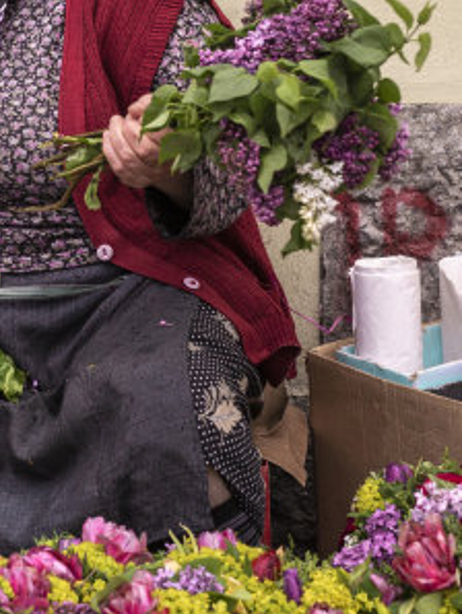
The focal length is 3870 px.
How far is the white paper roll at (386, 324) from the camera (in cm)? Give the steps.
Edge pixels: (401, 255), (407, 378)
Actual size ≈ 14.9 cm
Size in the image = sqrt((407 - 401)^2 + (378 - 255)^2) = 123 px
Distance = focal length * actual size / size in the image = 3870 * 14.9 / 123 = 468.8 cm
